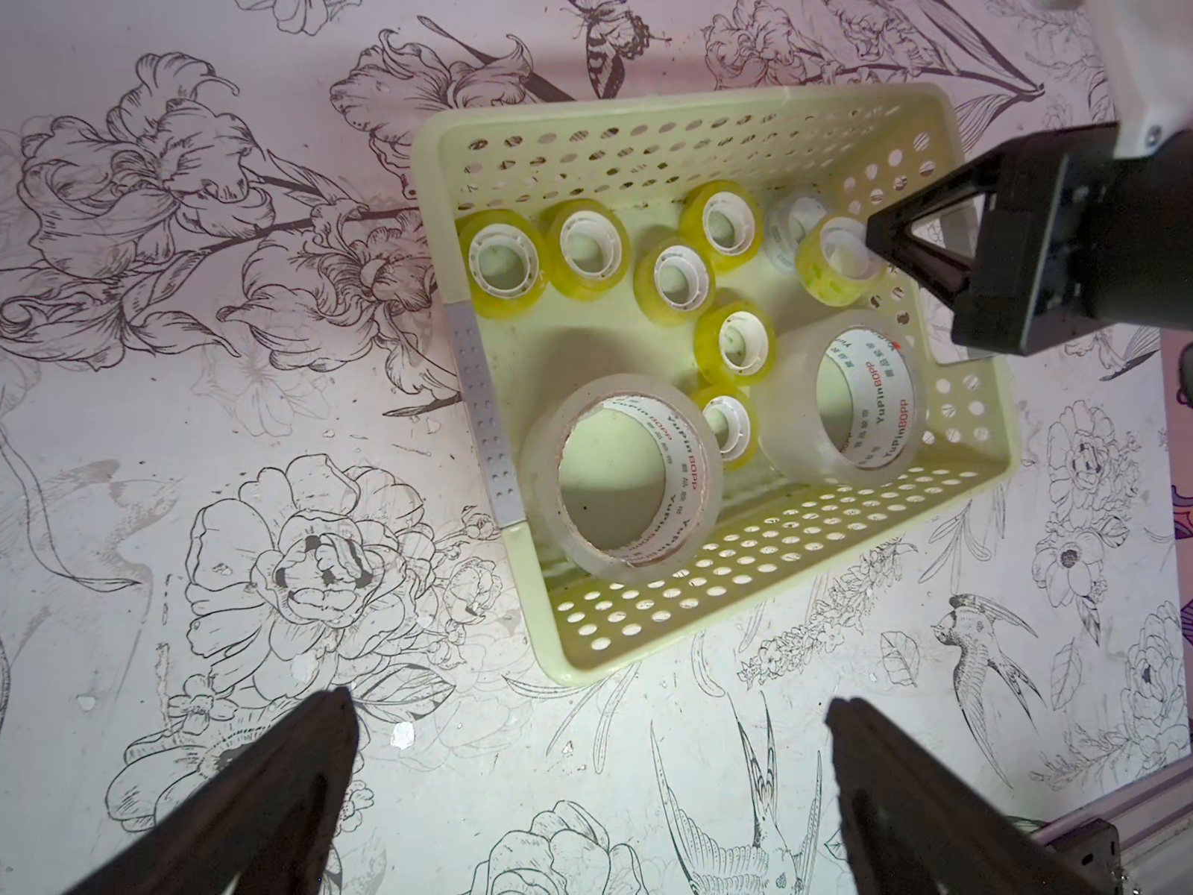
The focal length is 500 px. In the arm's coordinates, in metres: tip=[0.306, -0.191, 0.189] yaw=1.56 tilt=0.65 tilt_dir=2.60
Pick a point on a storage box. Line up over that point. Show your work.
Storage box: pixel (712, 558)
Going straight down, the gripper lands at: (467, 570)
Offset right in the picture ≈ 0.120 m
Offset up in the picture ≈ 0.004 m
Picture right, in the arm's axes = (cos(yaw), sin(yaw)) = (cos(1.56), sin(1.56)) = (0.011, 1.000)
Picture up, in the arm's axes = (-sin(yaw), cos(yaw)) = (-1.000, 0.011)
Move = offset right × picture right + offset up × picture up = 0.120 × (0.011, 1.000) + 0.004 × (-1.000, 0.011) = (-0.003, 0.120) m
New position = tip + move = (0.306, -0.191) + (-0.003, 0.120) = (0.303, -0.071) m
Distance to move = √((-0.003)² + 0.120²) = 0.120 m
Lined up to begin with (within 0.02 m)? 0.120 ≥ 0.02, so no
